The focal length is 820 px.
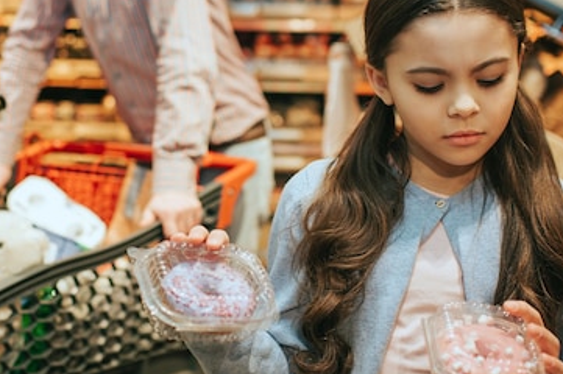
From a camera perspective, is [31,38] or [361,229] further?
[31,38]

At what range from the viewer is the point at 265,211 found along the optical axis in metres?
2.33

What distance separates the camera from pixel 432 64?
42.0 inches

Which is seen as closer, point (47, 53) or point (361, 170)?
point (361, 170)

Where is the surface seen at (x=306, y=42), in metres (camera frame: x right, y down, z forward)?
(0.15, -0.85, 4.85)

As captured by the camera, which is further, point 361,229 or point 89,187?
point 89,187

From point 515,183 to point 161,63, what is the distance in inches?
36.9

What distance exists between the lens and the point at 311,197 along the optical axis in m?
1.25

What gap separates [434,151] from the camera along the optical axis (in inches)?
44.0

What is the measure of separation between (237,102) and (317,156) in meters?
2.71

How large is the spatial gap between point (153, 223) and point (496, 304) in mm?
738

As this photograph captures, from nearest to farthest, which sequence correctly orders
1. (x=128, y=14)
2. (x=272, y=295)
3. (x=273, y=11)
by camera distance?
(x=272, y=295) → (x=128, y=14) → (x=273, y=11)

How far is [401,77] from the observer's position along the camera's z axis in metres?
1.10

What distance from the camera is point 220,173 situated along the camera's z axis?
2127 mm

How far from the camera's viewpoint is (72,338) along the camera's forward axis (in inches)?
61.5

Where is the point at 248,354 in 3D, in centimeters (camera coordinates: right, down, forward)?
(-5, 23, 112)

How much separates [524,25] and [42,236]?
38.1 inches

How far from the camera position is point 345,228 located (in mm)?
1178

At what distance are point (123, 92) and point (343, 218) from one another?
3.82 feet

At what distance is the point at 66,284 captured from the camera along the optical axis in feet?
5.07

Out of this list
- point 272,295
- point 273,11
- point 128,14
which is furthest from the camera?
point 273,11

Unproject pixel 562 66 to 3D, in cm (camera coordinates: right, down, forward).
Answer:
(127, -55, 381)

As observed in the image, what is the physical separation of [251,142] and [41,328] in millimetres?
942
